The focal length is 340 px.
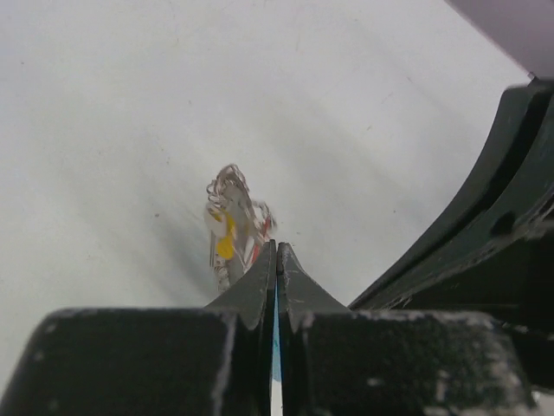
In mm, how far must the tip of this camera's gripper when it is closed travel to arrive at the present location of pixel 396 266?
54

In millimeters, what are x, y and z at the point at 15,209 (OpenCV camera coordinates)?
(-249, -1, 314)

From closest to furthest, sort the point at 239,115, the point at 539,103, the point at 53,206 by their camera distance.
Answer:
the point at 539,103
the point at 53,206
the point at 239,115

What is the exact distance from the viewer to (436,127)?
0.440 m

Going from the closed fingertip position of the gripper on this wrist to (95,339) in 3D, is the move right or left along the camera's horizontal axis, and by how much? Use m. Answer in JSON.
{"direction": "left", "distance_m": 0.016}

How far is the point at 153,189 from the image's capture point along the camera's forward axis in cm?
34.5

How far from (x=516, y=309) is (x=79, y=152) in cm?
37.6

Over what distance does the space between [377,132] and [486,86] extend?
0.202 metres

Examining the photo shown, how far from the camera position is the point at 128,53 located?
385 millimetres

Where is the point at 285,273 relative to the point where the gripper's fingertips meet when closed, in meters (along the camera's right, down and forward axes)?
(0.004, 0.002, -0.042)

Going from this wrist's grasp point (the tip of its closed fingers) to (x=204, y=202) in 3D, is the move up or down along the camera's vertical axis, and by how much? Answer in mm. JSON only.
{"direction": "up", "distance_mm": 26}

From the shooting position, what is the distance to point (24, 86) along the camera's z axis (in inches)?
13.81

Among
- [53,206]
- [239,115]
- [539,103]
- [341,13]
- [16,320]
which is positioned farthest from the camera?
[341,13]

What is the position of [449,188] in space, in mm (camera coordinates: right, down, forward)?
(210, -27, 416)

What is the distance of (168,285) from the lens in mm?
321

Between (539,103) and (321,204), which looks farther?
(321,204)

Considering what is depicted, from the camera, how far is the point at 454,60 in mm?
483

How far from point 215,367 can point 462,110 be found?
51.9 cm

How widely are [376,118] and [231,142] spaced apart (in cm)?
18.7

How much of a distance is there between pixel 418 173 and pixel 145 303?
0.338 m

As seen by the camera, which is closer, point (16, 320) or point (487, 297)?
point (487, 297)

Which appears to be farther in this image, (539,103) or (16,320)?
(16,320)

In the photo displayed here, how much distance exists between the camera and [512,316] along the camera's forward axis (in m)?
0.122

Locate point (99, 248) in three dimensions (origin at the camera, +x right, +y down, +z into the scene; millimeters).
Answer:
(-171, 36, 318)

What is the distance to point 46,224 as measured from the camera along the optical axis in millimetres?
315

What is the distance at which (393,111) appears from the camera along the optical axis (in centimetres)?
43.3

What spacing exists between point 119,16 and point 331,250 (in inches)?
14.48
